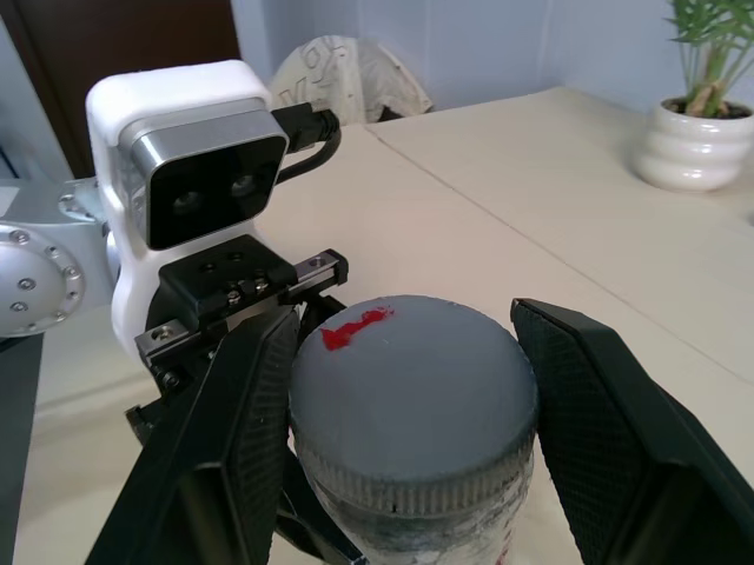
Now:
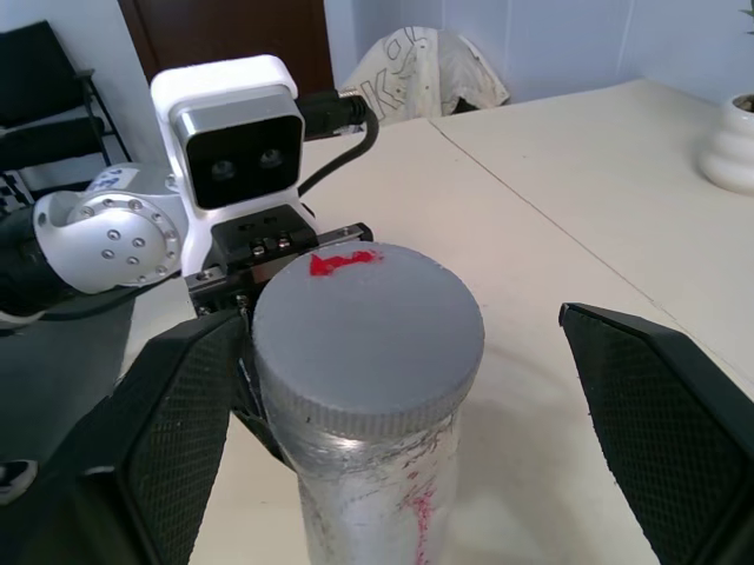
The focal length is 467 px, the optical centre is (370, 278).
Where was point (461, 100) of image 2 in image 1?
[385, 108]
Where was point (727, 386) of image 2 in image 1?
on the gripper
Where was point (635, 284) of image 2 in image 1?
[603, 288]
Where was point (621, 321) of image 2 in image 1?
on the gripper
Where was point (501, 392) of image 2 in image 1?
hidden
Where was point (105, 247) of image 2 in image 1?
out of view
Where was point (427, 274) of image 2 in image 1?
moved
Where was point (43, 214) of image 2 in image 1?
out of view
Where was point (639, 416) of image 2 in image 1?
on the gripper
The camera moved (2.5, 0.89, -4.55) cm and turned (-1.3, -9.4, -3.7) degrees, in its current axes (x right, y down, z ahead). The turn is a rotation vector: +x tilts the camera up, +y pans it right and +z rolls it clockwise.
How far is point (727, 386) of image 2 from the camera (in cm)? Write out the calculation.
Match in image 1: it moves with the camera, so can't triangulate
Estimated depth ≈ 6.5 cm
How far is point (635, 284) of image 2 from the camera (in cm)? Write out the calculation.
Match in image 1: (603, 288)
Lens distortion: small
Corrected for the turn = (603, 288) rotated by (1.3, 9.4, 3.7) degrees = (707, 297)
Disparity in x = 707 − 635 = 72 px
Pixels from centre = 707 − 370 = 337 px
Depth = (focal length × move right − pixels from centre × move ahead) ÷ disparity = (467 × 2.5 − 337 × (-4.55)) ÷ 72 = (1167.5 − (-1533.35)) ÷ 72 = 2700.85 ÷ 72 = 37.5 cm
